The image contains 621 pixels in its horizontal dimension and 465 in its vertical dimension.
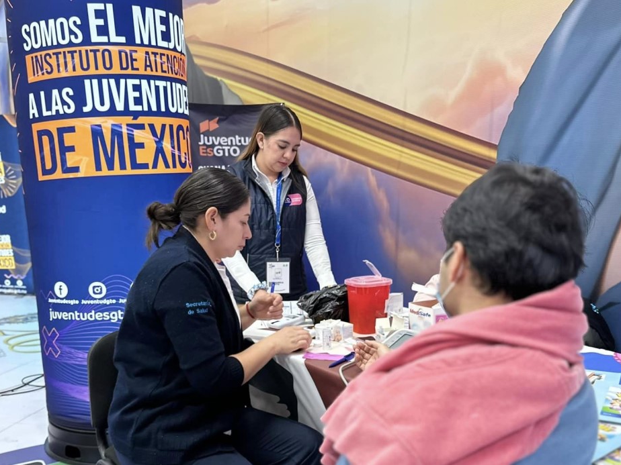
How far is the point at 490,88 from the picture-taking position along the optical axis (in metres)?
2.68

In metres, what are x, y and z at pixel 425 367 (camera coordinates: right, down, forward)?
(0.16, 0.19, 0.68)

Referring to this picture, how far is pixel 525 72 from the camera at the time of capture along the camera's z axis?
2.53 meters

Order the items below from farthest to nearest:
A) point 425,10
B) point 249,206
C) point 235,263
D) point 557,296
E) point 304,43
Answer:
point 304,43
point 425,10
point 235,263
point 249,206
point 557,296

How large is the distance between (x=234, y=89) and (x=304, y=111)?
0.79 m

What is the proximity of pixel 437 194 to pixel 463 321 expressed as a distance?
2.43 m

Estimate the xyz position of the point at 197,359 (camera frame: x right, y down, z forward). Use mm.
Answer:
(-298, 334, 1270)

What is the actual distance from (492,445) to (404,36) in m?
2.80

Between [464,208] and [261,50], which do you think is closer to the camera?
[464,208]

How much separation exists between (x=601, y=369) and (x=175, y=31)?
2.30 meters

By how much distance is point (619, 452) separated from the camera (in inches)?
40.7

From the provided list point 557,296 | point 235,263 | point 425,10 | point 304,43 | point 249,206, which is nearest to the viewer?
point 557,296

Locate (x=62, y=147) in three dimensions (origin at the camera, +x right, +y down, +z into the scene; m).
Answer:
(-1.14, -0.39, 2.21)

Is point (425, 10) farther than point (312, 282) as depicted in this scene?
No

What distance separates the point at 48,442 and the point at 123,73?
6.34ft

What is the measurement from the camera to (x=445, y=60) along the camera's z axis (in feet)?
9.33

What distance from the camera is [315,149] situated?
11.9 feet

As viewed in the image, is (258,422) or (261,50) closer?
(258,422)

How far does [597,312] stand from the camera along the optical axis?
2297 mm

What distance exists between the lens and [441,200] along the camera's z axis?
3009mm

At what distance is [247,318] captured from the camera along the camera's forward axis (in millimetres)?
1880

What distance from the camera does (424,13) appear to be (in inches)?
114

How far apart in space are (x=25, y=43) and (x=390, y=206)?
2.23m
